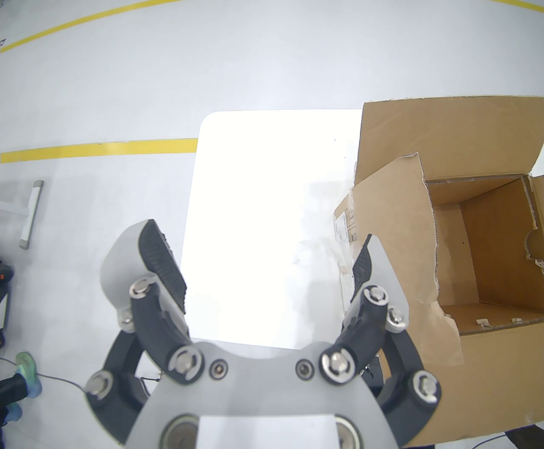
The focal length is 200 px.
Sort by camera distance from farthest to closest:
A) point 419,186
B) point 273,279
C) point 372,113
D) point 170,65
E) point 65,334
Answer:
point 170,65 > point 65,334 > point 273,279 > point 372,113 > point 419,186

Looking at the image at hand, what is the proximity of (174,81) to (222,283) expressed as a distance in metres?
1.516

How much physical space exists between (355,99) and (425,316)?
4.446 ft

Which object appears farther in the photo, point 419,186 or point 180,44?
point 180,44

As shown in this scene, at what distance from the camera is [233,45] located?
1355 millimetres

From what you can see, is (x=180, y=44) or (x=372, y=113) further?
(x=180, y=44)

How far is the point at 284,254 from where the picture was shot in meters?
0.476

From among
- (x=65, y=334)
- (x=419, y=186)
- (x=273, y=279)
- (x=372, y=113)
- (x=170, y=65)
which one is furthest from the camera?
(x=170, y=65)

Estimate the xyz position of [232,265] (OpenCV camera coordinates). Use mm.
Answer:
(-75, 93, 482)

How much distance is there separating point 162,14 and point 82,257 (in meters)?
1.948

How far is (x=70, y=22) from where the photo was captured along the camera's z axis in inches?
65.04

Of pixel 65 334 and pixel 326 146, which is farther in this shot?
pixel 65 334

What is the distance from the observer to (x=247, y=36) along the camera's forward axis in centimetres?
136.0

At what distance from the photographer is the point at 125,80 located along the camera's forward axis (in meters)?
1.398

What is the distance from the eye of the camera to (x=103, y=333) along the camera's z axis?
3.565ft

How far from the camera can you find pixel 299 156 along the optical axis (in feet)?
1.690

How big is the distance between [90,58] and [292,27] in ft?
5.308

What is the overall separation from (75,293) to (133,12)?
7.441 ft

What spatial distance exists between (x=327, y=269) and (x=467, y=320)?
25.0 cm

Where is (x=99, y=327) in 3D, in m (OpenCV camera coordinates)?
(-0.935, 0.573, 1.094)

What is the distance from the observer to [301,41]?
4.292ft

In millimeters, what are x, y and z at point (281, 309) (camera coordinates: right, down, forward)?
(40, 187, 454)

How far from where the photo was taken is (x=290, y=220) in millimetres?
489
